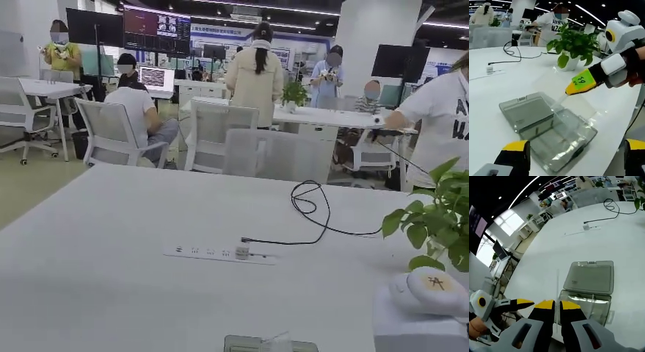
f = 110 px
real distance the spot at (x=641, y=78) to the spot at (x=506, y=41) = 1.229 m
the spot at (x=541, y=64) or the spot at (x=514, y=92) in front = the spot at (x=514, y=92)
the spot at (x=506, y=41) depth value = 1.036 m
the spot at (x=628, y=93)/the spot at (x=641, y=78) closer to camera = the spot at (x=641, y=78)
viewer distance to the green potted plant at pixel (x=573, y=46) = 0.655 m
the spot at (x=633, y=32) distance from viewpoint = 0.134 m
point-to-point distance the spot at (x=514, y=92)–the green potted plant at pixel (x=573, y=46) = 0.456 m
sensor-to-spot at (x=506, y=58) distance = 0.708 m
